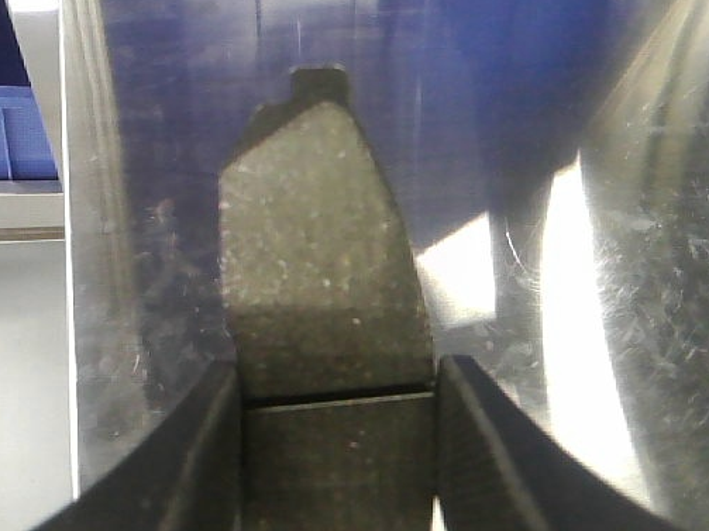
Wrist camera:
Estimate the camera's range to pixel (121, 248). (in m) 0.31 m
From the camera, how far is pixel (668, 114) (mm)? 428 mm
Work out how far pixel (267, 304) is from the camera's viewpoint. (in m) 0.11 m
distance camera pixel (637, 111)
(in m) 0.42 m
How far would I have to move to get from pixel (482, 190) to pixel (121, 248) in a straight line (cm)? 18 cm
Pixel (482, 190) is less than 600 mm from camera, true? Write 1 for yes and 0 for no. 1
